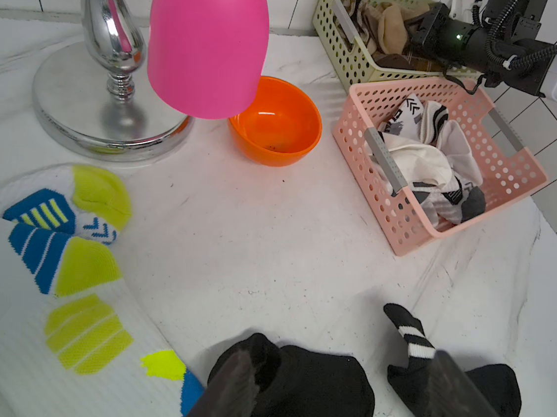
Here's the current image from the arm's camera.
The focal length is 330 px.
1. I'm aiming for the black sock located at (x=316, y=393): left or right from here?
Left.
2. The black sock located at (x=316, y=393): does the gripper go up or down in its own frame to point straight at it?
Down.
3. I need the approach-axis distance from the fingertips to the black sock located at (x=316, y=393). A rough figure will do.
~0.12 m.
